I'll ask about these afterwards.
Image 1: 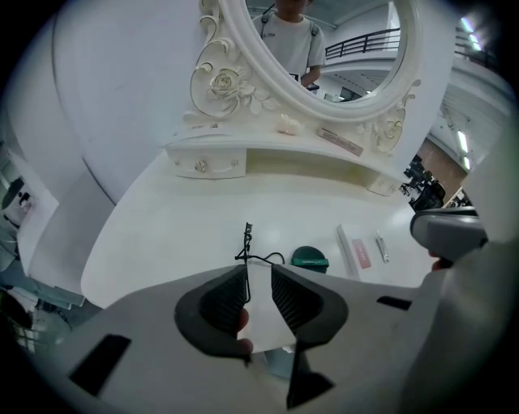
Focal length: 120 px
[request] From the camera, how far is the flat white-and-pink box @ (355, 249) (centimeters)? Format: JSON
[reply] {"value_cm": 16.8}
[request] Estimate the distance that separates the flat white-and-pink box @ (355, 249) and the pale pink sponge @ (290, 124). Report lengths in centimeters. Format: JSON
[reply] {"value_cm": 27.7}
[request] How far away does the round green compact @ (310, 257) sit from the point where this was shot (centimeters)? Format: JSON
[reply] {"value_cm": 15.8}
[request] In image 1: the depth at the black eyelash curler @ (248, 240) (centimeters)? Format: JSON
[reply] {"value_cm": 17.5}
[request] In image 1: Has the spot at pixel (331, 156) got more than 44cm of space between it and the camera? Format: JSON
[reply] {"value": false}
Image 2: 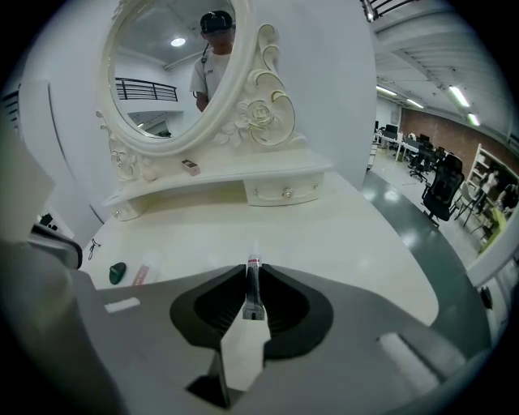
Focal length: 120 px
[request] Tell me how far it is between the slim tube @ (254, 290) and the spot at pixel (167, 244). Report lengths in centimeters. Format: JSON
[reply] {"value_cm": 22.5}
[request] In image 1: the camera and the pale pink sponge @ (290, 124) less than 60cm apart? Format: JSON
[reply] {"value": true}
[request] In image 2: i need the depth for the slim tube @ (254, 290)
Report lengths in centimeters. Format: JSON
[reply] {"value_cm": 9.8}
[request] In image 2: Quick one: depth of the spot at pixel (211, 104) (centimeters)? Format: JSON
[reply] {"value_cm": 23.0}
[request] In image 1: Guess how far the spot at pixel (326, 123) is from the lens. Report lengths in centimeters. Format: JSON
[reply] {"value_cm": 27.0}
